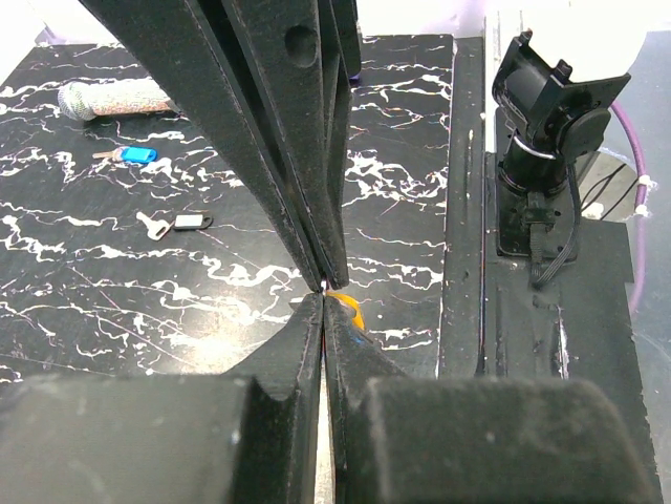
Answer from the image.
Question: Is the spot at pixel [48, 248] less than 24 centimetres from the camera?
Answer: no

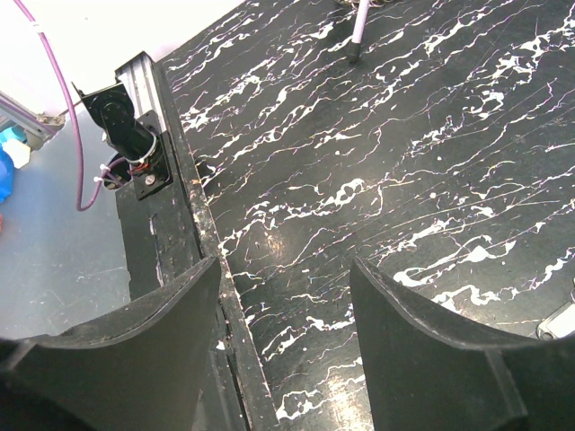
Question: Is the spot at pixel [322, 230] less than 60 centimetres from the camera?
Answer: yes

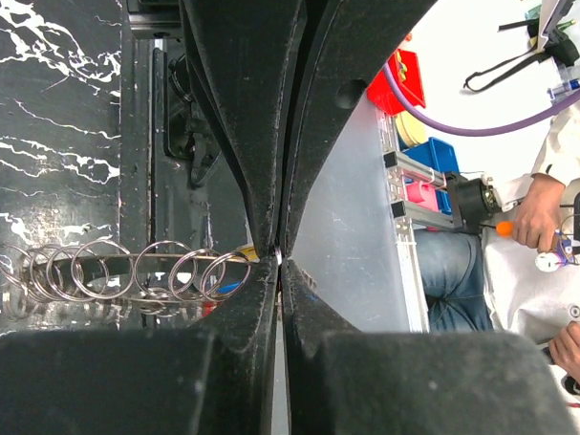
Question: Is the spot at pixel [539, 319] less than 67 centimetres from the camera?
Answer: no

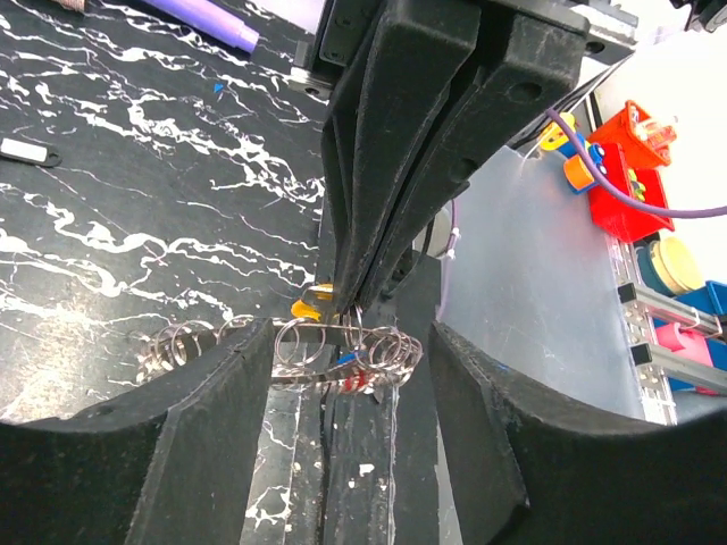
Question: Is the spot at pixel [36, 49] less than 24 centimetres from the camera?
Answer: no

